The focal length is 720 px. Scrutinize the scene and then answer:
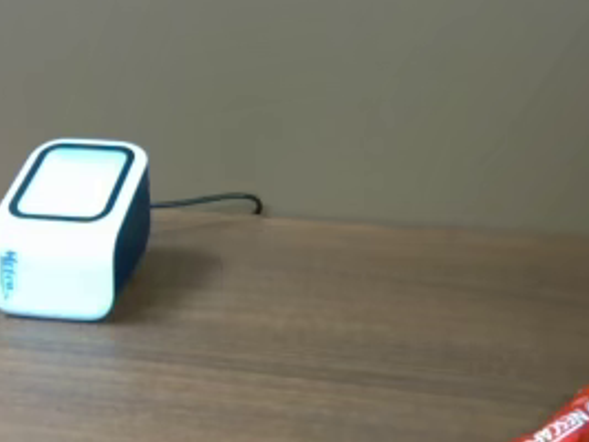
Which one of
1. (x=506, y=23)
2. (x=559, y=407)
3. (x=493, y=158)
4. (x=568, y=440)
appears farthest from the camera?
(x=493, y=158)

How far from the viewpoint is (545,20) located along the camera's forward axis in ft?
1.813

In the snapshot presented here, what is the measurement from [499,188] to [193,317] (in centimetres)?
29.2

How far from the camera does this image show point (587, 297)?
1.700 feet

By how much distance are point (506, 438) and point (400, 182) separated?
289 millimetres

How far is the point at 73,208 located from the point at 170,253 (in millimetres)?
112

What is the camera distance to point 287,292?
1.709 feet

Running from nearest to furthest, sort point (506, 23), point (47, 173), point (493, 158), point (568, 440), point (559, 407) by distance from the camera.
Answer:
point (568, 440), point (559, 407), point (47, 173), point (506, 23), point (493, 158)

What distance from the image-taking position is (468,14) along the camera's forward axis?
55.8 cm

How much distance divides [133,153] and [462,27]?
0.891 ft

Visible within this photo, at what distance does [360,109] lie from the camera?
60.2 centimetres

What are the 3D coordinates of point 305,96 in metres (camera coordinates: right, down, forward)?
(0.010, -0.104, 0.602)

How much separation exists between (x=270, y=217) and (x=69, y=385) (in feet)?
0.873

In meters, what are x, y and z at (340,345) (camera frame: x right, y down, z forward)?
(0.030, 0.080, 0.458)

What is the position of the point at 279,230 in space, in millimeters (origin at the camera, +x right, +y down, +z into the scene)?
(-12, 9, 617)

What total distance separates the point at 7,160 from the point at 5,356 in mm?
270

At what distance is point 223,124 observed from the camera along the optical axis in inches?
24.49

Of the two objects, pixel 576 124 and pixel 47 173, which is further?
pixel 576 124

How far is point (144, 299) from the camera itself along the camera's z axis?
509mm

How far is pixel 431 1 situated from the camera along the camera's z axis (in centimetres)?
55.7

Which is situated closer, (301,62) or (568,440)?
(568,440)

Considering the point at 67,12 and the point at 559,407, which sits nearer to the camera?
the point at 559,407

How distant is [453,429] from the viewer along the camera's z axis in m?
0.387
